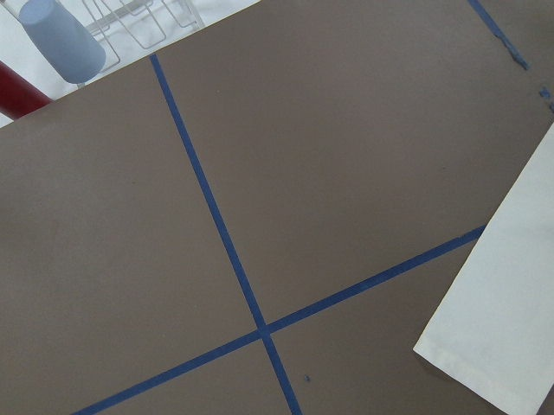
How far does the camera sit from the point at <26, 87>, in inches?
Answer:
About 23.5 inches
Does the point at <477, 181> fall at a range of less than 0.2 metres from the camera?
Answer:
No
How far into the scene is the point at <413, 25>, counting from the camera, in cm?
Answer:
About 50.7 centimetres
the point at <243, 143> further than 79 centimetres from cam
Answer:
No
